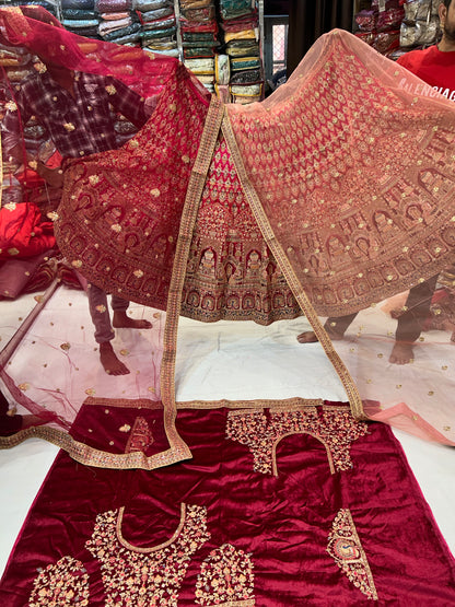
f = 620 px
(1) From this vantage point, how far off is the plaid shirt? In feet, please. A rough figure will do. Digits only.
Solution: 9
